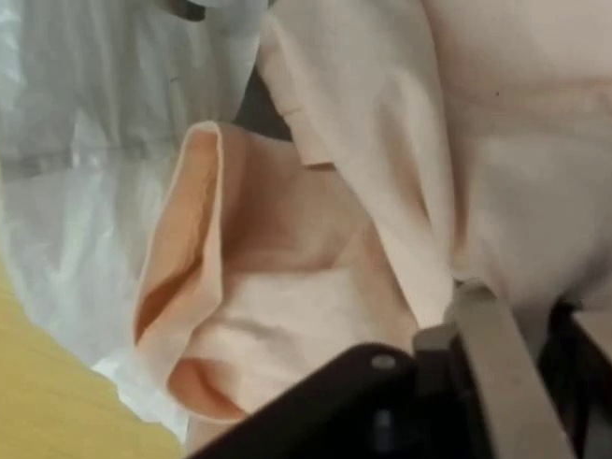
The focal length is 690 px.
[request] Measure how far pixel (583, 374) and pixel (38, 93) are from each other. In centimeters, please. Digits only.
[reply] 13.8
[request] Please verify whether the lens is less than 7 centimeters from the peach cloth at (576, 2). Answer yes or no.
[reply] no
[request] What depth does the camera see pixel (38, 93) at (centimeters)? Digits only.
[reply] 17.1
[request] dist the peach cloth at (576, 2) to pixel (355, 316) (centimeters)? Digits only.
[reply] 9.9
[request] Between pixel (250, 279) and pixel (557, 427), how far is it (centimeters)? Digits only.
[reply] 10.0
